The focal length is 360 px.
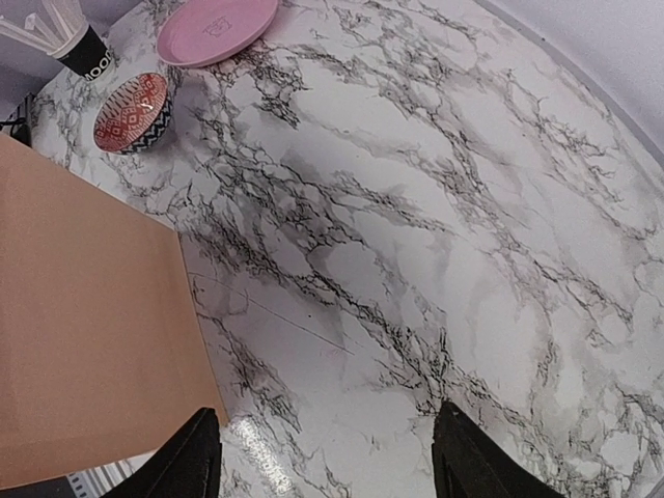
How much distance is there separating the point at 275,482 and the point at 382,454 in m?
0.103

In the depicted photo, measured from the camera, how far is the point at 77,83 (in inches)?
20.52

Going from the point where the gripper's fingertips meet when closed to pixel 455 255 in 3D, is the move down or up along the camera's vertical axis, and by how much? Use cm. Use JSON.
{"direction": "up", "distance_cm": 4.4}

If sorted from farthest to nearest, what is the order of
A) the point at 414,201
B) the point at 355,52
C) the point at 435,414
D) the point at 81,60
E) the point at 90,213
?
the point at 81,60 → the point at 355,52 → the point at 414,201 → the point at 435,414 → the point at 90,213

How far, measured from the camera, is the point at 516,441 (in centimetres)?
25.1

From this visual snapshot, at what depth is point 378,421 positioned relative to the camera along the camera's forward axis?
0.923ft

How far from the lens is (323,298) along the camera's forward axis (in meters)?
0.321

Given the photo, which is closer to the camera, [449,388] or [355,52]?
[449,388]

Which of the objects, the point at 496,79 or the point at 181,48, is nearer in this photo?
the point at 496,79

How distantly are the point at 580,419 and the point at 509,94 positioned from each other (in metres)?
0.343

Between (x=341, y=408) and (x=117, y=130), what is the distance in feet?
1.419

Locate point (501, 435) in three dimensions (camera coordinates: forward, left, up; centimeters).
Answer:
(25.6, -15.5, -16.4)

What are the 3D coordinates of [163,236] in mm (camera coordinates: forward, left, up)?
(337, 161, 11)

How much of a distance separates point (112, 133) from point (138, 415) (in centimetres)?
36.6

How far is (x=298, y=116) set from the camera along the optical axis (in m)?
0.382

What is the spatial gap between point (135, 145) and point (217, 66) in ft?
0.544

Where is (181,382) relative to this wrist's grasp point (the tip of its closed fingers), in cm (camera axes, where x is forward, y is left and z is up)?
(17.1, 11.8, -6.0)

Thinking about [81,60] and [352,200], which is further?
[81,60]

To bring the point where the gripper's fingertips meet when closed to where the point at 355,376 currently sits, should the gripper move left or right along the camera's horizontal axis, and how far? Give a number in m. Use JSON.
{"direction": "right", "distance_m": 0.027}

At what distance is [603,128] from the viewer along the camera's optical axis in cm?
30.7

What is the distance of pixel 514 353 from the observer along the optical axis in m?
0.273

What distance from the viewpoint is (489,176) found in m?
0.320

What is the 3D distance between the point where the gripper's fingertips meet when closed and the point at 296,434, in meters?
0.230

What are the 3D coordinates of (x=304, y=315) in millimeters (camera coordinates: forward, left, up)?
(320, 17, -63)

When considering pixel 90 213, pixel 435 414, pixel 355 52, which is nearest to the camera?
pixel 90 213

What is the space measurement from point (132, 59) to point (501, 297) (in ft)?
2.096

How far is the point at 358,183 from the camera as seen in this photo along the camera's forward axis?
13.58 inches
